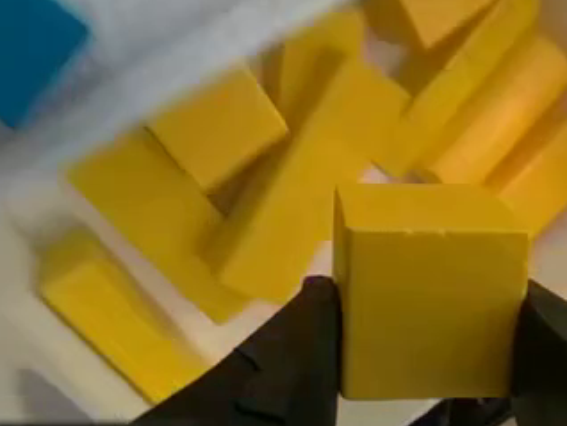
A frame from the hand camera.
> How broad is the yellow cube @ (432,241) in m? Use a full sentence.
To grasp the yellow cube @ (432,241), the gripper must open about 0.029 m.
